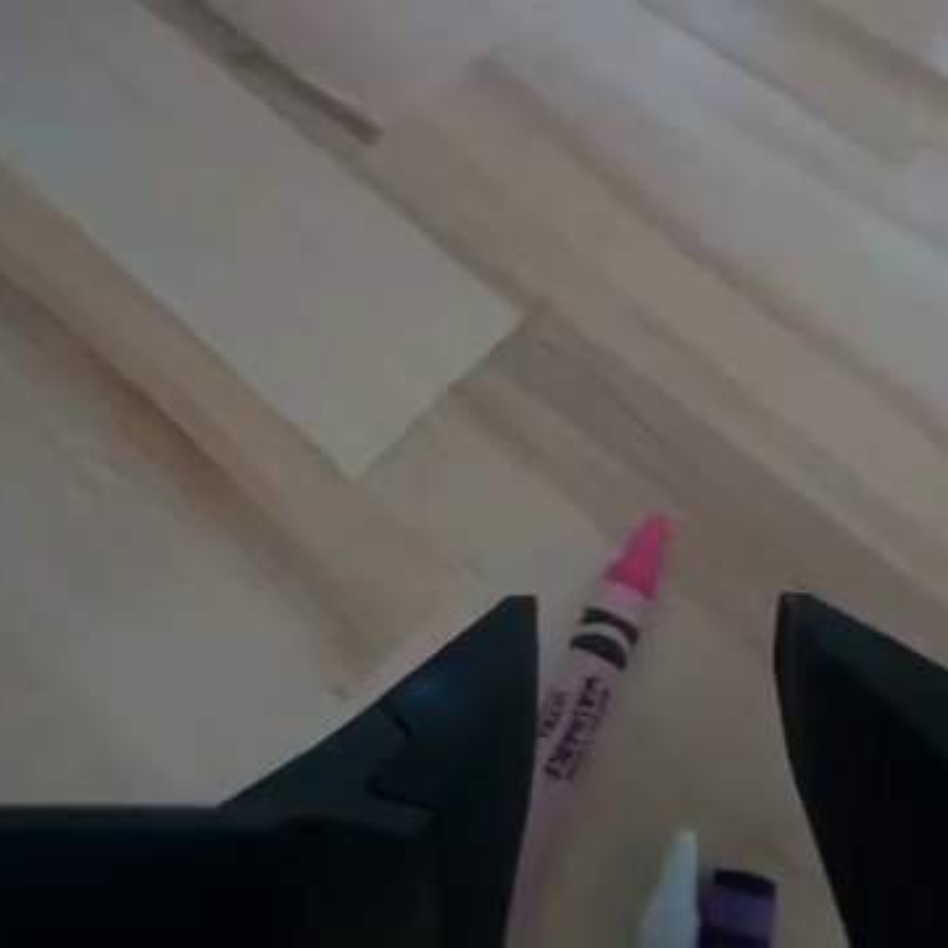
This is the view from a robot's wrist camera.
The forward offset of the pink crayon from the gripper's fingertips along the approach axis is 1.7cm.
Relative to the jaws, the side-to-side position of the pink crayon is 0.6cm left.
